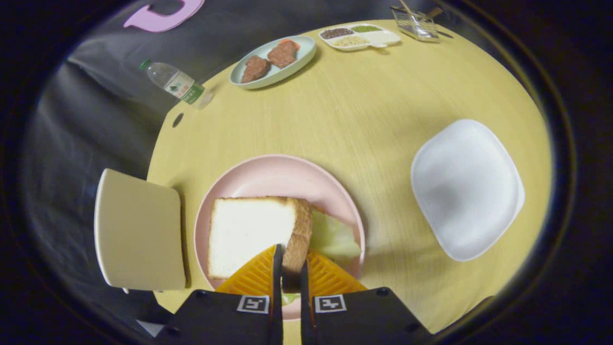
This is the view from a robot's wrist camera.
### Find out if the spot at (166, 269) is farther than 7 centimetres from the camera
Answer yes or no.
yes

### Pick the nearer of the spot at (252, 130) and the spot at (147, 229).
The spot at (147, 229) is closer.

### If I'm looking through this camera, how far away is the spot at (177, 109)?
I'd say 49.2 centimetres.

